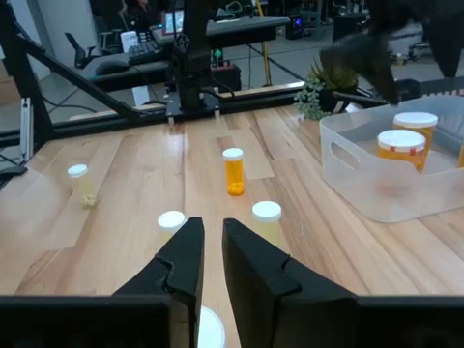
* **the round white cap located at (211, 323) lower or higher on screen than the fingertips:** lower
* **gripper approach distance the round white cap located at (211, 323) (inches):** 2.0
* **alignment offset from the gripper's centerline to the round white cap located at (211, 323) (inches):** 0.1 right / 3.7 down
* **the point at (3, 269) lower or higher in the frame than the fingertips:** lower
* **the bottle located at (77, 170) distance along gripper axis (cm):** 31.1
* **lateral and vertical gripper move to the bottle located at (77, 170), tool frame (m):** 0.164 left / 0.090 down
